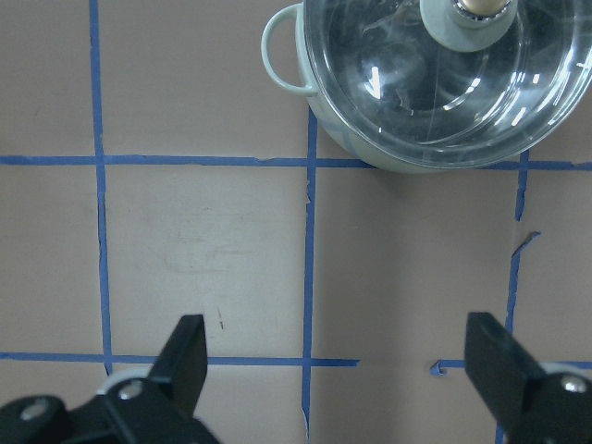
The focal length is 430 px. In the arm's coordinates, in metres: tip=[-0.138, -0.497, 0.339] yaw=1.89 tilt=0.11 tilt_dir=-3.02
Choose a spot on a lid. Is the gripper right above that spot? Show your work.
Lid: pixel (438, 106)
Where the gripper would land: (314, 224)
Offset right in the image ≈ 0.120 m
Offset up in the image ≈ 0.120 m
Image right, in the arm's axes = (cos(yaw), sin(yaw)) = (cos(1.89), sin(1.89)) = (-0.314, 0.949)
Image up, in the arm's axes = (-sin(yaw), cos(yaw)) = (-0.949, -0.314)
Move = offset right × image right + offset up × image up = 0.120 × (-0.314, 0.949) + 0.120 × (-0.949, -0.314) = (-0.152, 0.076) m
Target = tip + move = (-0.138, -0.497) + (-0.152, 0.076) = (-0.290, -0.421) m
Distance to move = √((-0.152)² + 0.076²) = 0.170 m
Lined up (within 0.02 m)? 0.170 ≥ 0.02, so no
